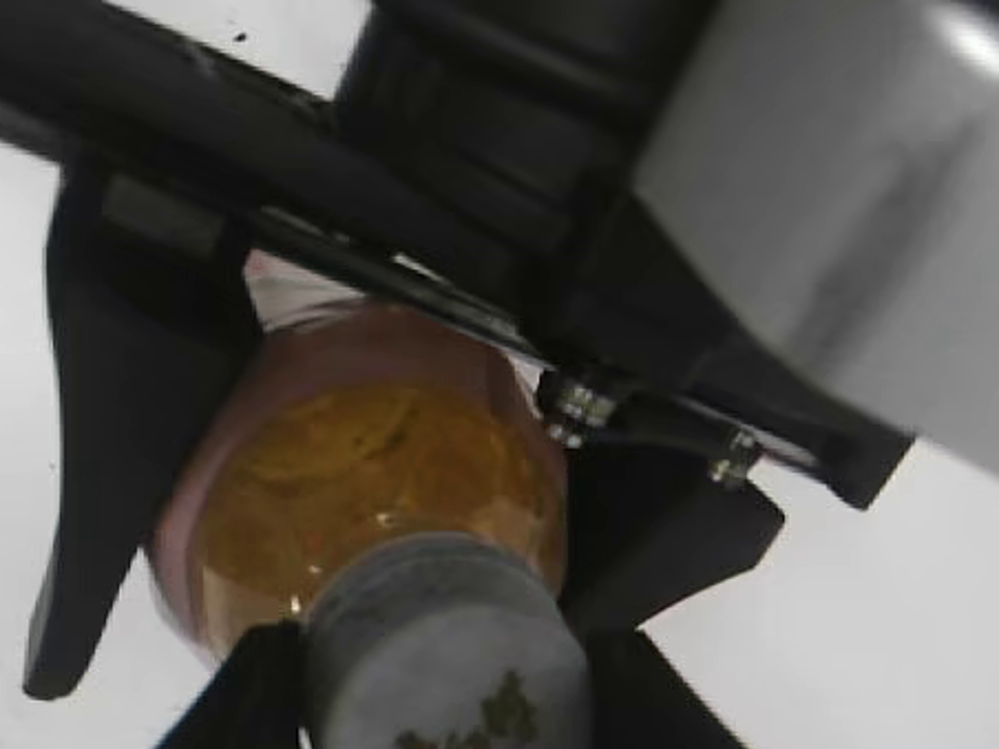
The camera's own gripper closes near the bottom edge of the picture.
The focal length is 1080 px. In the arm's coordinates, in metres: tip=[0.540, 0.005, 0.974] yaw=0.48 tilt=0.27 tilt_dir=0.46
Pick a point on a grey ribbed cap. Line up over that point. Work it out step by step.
Grey ribbed cap: pixel (445, 721)
Going straight down, the gripper lands at: (450, 716)
Gap right in the picture ~ -0.006 m
Gap up in the picture ~ 0.011 m
Picture right, in the arm's axes = (cos(yaw), sin(yaw)) = (cos(0.48), sin(0.48)) = (0.887, 0.462)
Picture up, in the arm's axes = (-sin(yaw), cos(yaw)) = (-0.462, 0.887)
Move = gap right * picture right + gap up * picture up = -0.006 * (0.887, 0.462) + 0.011 * (-0.462, 0.887) = (-0.010, 0.007) m
New position = tip + move = (0.540, 0.005) + (-0.010, 0.007) = (0.530, 0.012) m
Distance to move = sqrt((-0.010)**2 + 0.007**2) = 0.012 m
Lined up before moving (within 0.02 m)? 0.012 < 0.02, so yes
